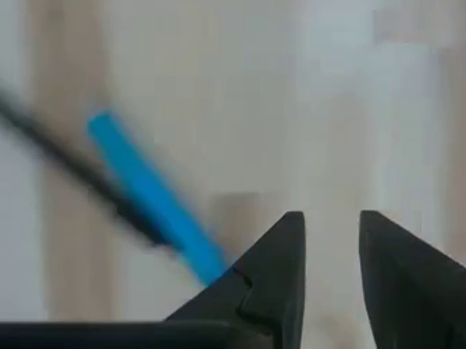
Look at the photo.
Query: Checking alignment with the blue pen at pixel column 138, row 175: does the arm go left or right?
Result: Left.
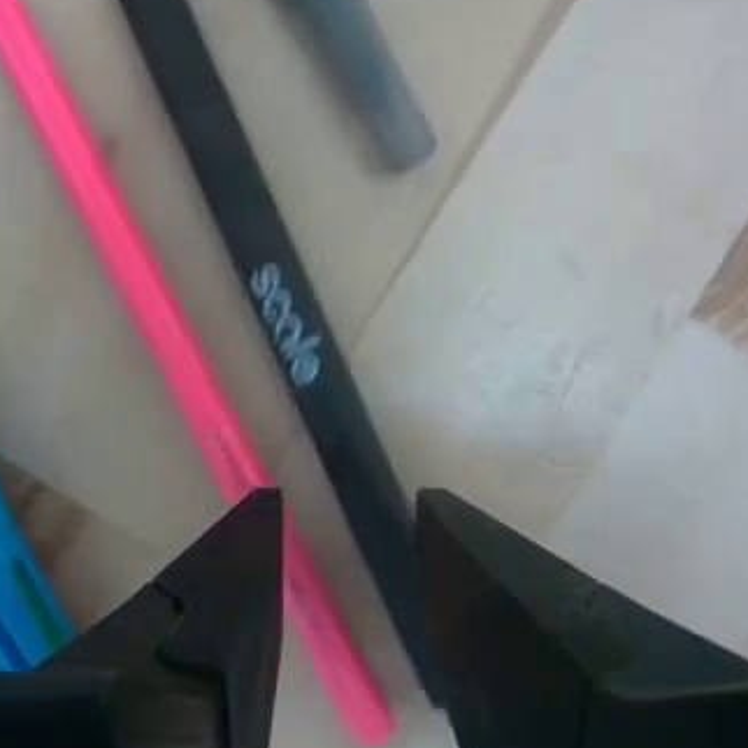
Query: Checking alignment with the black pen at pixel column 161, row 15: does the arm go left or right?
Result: Left.
